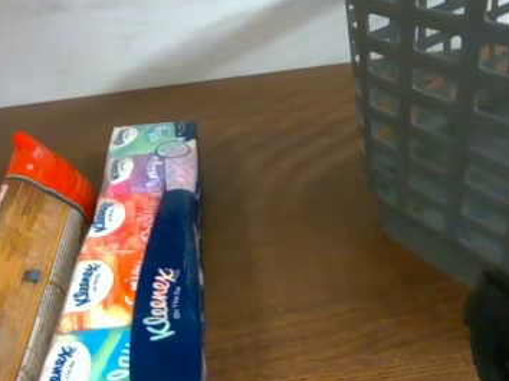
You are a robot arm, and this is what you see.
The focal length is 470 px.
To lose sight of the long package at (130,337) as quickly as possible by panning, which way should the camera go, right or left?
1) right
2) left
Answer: 1
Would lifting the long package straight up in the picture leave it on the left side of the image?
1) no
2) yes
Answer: 2
